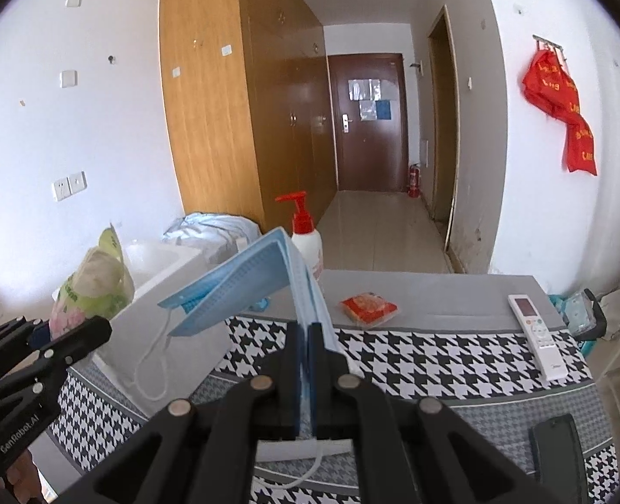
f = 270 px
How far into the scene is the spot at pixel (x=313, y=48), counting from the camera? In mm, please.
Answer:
Around 2309 mm.
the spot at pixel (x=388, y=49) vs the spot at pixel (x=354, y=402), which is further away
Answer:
I think the spot at pixel (x=388, y=49).
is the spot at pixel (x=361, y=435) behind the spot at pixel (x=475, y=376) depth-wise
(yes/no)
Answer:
No.
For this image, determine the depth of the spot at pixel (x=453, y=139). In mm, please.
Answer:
It's about 2142 mm away.
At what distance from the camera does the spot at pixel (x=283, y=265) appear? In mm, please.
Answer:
Depth: 150 mm.
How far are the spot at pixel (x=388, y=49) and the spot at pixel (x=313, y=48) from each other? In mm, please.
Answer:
It comes to 1183 mm.
